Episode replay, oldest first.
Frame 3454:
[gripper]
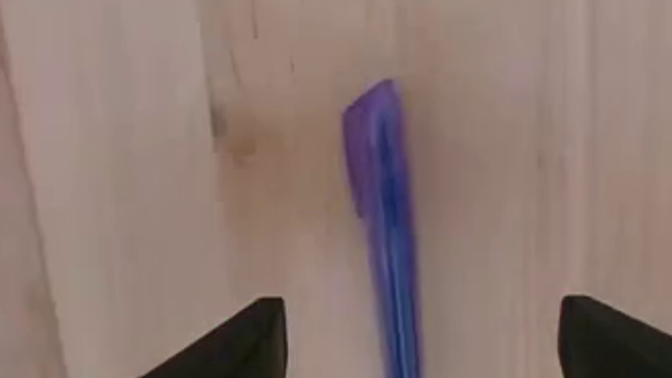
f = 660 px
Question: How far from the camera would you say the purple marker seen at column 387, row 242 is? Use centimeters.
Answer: around 16.6cm

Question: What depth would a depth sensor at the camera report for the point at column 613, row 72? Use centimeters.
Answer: around 16.3cm

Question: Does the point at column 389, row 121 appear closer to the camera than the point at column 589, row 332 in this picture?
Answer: no

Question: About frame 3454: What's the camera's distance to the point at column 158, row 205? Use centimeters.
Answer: around 16.9cm

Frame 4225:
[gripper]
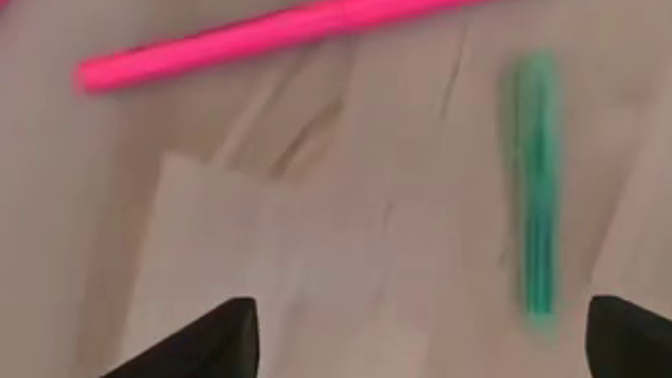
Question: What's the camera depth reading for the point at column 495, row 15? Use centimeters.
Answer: around 19.1cm

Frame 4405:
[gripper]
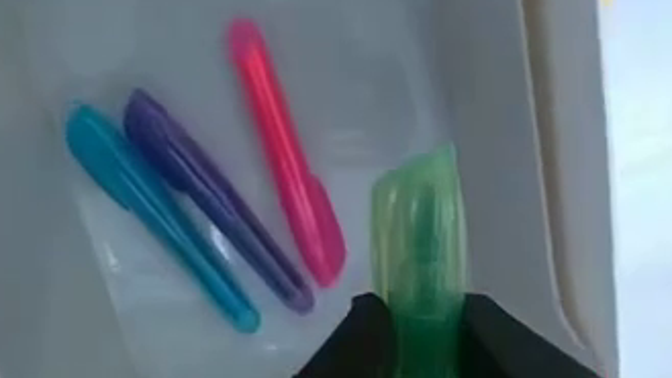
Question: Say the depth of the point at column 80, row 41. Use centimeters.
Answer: around 20.0cm

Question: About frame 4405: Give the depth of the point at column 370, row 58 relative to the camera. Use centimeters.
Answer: around 21.6cm

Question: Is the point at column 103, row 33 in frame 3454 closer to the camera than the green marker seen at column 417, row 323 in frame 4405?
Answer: no

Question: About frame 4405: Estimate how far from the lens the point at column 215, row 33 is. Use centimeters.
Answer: around 20.6cm

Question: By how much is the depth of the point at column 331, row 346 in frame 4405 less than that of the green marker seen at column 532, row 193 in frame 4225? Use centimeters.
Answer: 11.5cm

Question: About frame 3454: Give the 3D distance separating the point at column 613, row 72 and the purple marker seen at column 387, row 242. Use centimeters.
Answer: around 7.1cm

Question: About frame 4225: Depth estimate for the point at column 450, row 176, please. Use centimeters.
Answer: around 19.8cm

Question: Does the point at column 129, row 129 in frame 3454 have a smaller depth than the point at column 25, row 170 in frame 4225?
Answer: yes

